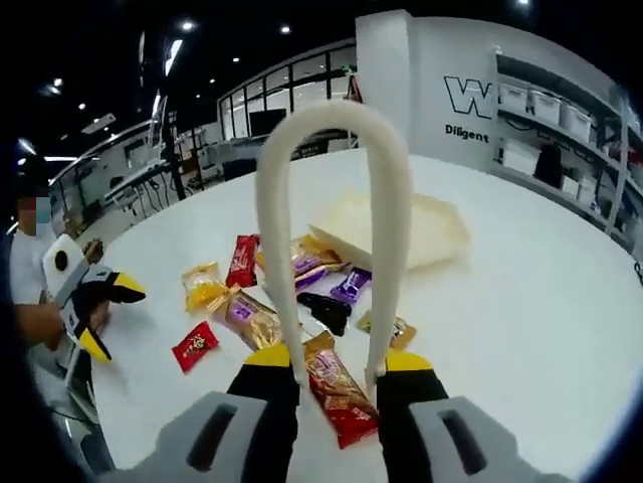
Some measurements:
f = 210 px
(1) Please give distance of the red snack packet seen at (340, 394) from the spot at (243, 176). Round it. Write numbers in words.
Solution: sixty-nine centimetres
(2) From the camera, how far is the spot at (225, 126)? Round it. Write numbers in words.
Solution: four hundred forty-six centimetres
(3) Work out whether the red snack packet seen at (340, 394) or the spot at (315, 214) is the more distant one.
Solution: the spot at (315, 214)
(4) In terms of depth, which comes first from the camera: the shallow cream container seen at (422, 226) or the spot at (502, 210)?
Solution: the shallow cream container seen at (422, 226)
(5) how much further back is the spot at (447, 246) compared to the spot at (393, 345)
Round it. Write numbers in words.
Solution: nine centimetres
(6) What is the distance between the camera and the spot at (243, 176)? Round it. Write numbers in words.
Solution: sixty-three centimetres
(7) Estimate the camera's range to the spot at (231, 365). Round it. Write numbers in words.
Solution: fourteen centimetres
